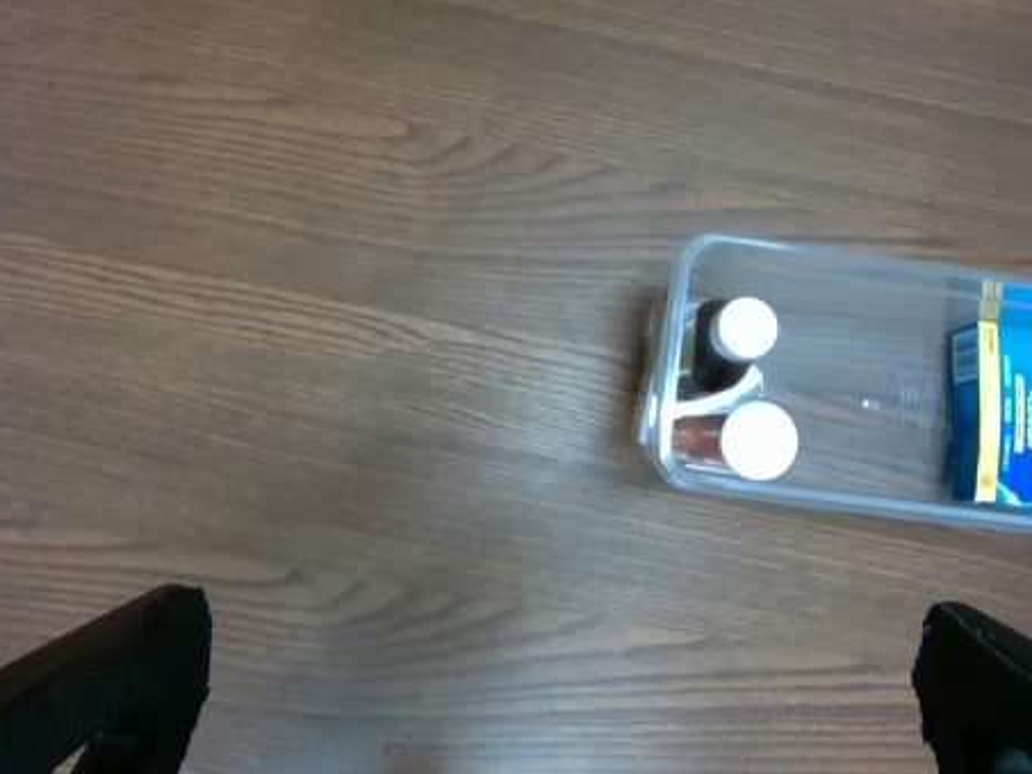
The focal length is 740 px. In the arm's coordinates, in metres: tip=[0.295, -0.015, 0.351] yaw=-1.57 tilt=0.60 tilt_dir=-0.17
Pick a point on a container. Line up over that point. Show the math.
Container: pixel (855, 374)
Spot straight below the gripper: (488, 498)
Error right in the image: about 0.237 m
Error up in the image: about 0.081 m
Image right, in the arm's axes = (cos(yaw), sin(yaw)) = (cos(-1.57), sin(-1.57)) = (0.001, -1.000)
Image up, in the arm's axes = (-sin(yaw), cos(yaw)) = (1.000, 0.001)
Move = error right * image right + error up * image up = 0.237 * (0.001, -1.000) + 0.081 * (1.000, 0.001) = (0.081, -0.237) m
Goal = tip + move = (0.295, -0.015) + (0.081, -0.237) = (0.376, -0.252) m
Distance to move = sqrt(0.081^2 + (-0.237)^2) = 0.250 m
Lined up before the move (within 0.02 m)? 0.250 >= 0.02, so no
